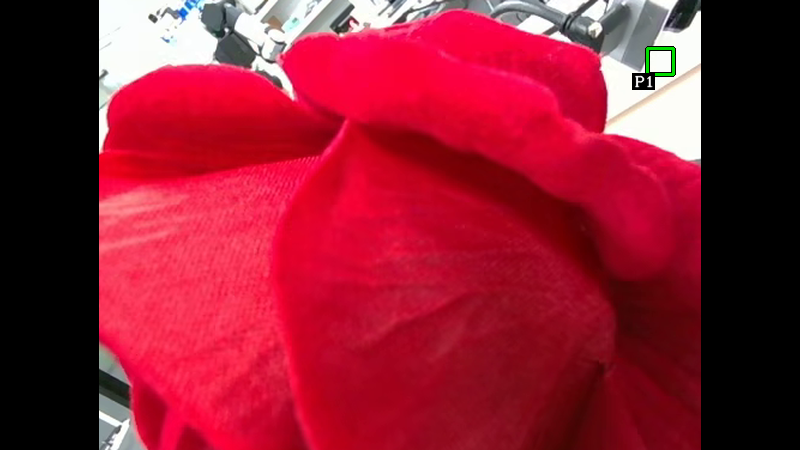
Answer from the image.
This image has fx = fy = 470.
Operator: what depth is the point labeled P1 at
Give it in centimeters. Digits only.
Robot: 66.9
